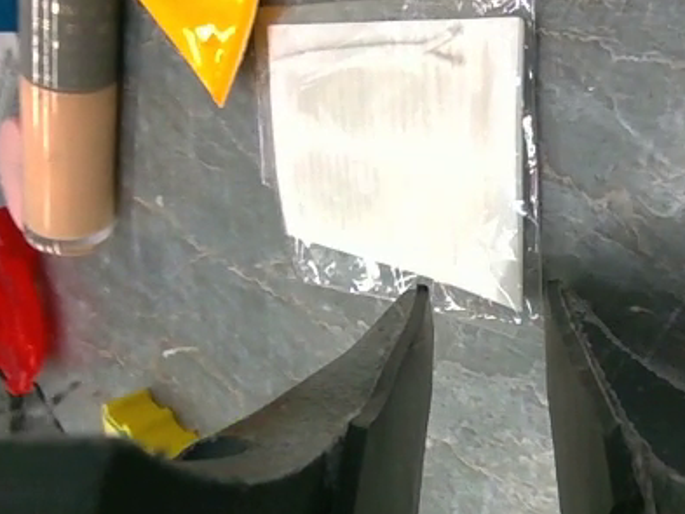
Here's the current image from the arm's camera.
- Tell me how far into the scene the surface at (258, 119) sits, measured from the camera. Measure in centimetres. Number only.
= 22.6
- Taking 27 cm as the threshold, is the surface at (516, 363) beyond it from the camera? (yes/no)
= No.
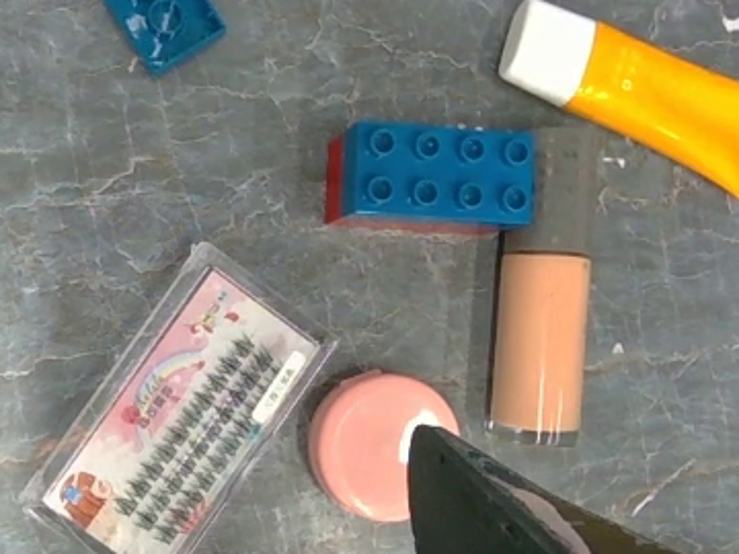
- Tell me how far into the scene the surface at (173, 452) sits, measured from the camera. Measure in centimetres. Number only.
= 32.0
- Taking 60 cm as the threshold, is the surface at (274, 505) beyond it from the camera? (yes/no)
= No.
